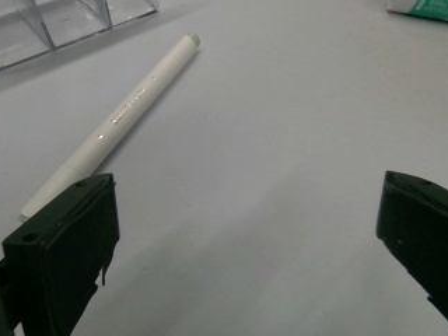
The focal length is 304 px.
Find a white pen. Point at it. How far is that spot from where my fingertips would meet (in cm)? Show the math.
Where the fingertips would meet: pixel (243, 185), depth ≈ 11.2 cm
White pen: pixel (113, 123), depth ≈ 15.4 cm
Ahead = object depth - fingertip depth = 15.4 - 11.2 = 4.2 cm
Right of the fingertips ≈ -6.2 cm
Down from the fingertips ≈ -2.9 cm
Straight-line distance = √(ahead² + right² + down²) = √(4.2² + (-6.2)² + (-2.9)²) = 8.0 cm
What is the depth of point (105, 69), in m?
0.189
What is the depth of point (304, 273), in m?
0.124
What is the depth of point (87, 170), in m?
0.142
